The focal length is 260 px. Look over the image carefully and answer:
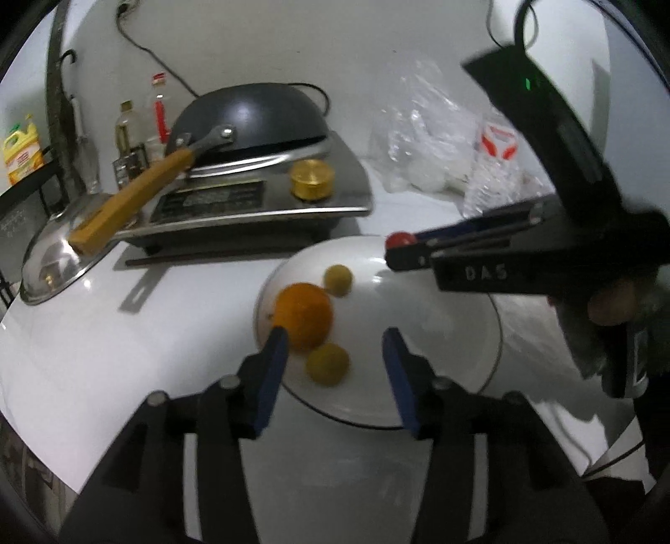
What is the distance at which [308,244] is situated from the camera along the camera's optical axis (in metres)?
0.289

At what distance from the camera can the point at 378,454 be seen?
0.120 metres

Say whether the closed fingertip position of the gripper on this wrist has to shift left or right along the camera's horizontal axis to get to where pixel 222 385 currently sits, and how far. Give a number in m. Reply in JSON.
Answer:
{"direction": "left", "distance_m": 0.037}

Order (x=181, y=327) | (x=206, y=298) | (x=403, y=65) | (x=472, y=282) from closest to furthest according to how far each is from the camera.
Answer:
(x=472, y=282)
(x=181, y=327)
(x=206, y=298)
(x=403, y=65)

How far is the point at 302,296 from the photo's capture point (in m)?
0.153

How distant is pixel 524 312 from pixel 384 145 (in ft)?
1.127

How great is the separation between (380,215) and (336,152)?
0.108 metres

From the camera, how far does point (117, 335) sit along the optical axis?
0.176 meters

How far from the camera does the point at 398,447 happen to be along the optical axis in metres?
0.122

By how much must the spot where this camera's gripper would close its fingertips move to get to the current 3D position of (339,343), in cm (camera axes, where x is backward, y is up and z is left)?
(-4.6, -1.7, -0.5)

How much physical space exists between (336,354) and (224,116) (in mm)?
330

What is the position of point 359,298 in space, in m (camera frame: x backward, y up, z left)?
(-0.212, -0.023, -0.022)

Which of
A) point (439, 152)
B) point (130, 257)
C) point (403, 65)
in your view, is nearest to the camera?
point (130, 257)

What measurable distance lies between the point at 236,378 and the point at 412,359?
2.45 inches

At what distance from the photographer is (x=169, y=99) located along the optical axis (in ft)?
1.261

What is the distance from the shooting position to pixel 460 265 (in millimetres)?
93

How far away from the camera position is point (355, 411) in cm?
13.3

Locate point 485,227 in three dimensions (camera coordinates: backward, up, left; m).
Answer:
(-0.156, 0.030, -0.107)

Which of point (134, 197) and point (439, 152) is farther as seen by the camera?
point (439, 152)

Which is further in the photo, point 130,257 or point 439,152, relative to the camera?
point 439,152

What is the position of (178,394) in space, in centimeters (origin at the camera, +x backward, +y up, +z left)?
(-14.3, -8.8, 11.0)

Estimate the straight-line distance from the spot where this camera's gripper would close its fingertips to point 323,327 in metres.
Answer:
0.023

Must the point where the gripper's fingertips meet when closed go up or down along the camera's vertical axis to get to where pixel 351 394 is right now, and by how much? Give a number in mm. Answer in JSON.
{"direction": "down", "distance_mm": 41}

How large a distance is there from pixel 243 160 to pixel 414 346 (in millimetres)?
261

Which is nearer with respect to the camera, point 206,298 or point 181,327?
point 181,327

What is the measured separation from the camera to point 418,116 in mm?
343
